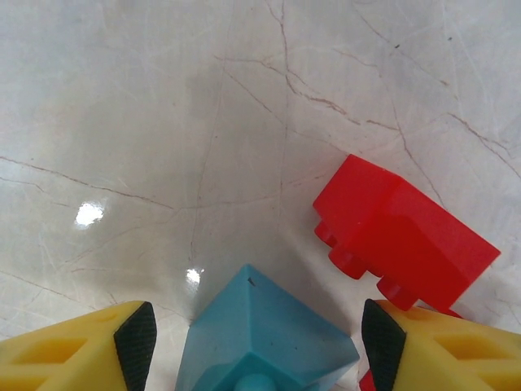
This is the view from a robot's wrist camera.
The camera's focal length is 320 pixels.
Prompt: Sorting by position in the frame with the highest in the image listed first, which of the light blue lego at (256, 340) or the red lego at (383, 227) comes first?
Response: the red lego

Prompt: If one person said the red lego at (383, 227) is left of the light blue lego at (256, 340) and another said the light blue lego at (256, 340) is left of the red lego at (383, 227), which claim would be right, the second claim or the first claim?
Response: the second claim

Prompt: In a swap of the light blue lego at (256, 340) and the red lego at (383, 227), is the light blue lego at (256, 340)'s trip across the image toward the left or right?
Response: right

